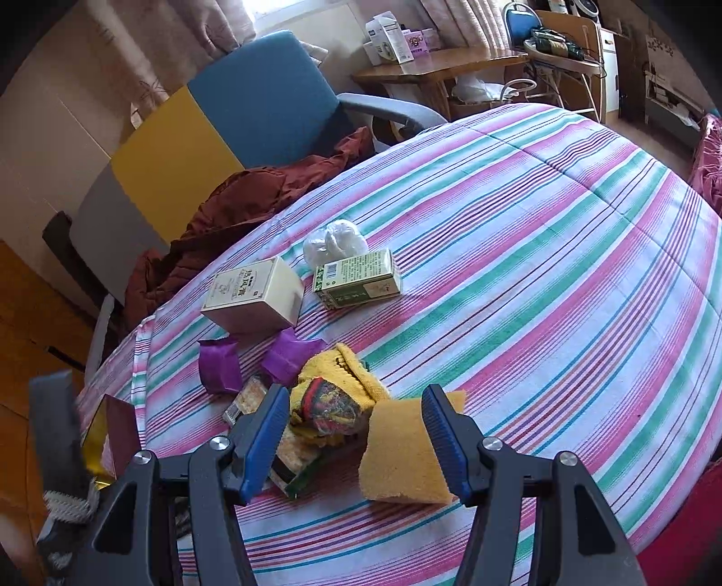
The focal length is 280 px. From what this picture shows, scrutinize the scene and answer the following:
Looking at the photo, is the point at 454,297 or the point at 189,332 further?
the point at 189,332

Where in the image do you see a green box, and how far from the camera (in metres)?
[357,279], 0.222 metres

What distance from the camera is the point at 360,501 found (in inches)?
6.19

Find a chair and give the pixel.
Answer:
(252, 103)

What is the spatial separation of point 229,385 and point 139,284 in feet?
1.614

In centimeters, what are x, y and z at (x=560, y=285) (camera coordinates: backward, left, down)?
(-17.7, -16.5, -2.4)

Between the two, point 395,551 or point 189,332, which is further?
point 189,332

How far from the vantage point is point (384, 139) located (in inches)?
42.17

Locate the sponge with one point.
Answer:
(401, 455)

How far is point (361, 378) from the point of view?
172mm

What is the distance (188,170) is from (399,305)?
33.36 inches

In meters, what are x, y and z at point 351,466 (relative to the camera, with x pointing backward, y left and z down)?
(-0.174, 0.003, 0.107)

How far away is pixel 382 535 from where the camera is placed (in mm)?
138

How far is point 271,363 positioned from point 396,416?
0.112 meters

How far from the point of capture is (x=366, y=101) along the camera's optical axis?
23.53 inches

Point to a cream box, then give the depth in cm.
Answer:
[252,293], 23.7 cm

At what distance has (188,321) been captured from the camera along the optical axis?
347mm

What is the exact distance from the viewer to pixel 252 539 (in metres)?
0.161

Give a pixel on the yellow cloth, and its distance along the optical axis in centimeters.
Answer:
(347, 373), 17.4 centimeters

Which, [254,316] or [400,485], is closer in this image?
[400,485]

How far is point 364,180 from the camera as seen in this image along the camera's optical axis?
1.142 feet

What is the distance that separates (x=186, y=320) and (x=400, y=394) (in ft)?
1.062
